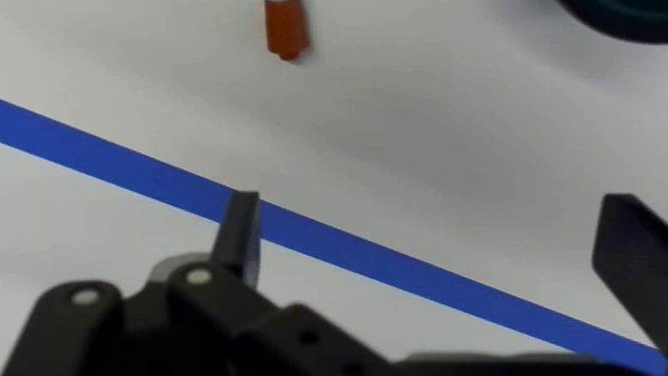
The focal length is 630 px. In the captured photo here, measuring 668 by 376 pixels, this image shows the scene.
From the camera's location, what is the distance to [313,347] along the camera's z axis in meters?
0.091

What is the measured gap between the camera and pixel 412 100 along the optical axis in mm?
299

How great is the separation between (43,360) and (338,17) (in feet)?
0.693

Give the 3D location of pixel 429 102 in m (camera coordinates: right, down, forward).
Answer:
(0.045, -0.041, 0.300)

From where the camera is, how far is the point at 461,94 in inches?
11.76

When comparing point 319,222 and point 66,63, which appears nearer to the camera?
point 66,63

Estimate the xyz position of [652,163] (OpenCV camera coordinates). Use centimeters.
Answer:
(16.2, -1.3, 32.9)

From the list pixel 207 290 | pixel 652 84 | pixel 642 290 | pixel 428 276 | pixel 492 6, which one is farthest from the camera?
pixel 428 276

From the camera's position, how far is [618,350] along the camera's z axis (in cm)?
41.1

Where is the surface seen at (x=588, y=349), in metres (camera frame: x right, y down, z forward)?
(0.158, 0.100, 0.410)

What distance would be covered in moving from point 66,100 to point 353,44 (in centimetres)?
13.7

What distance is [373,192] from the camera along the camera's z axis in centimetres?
32.9

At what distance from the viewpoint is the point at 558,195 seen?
0.337 metres

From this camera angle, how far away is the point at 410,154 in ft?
1.040

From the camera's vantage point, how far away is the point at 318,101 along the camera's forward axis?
296 mm

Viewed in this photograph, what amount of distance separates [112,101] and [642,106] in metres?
0.254

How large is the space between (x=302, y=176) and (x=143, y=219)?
0.088 metres

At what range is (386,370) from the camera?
3.42 inches

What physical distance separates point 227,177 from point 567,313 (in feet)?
0.725

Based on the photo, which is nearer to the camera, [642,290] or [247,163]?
[642,290]

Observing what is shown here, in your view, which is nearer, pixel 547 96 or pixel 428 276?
pixel 547 96

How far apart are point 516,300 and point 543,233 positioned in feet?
0.170

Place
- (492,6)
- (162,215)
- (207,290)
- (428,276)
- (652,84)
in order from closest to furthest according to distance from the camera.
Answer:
1. (207,290)
2. (492,6)
3. (652,84)
4. (162,215)
5. (428,276)
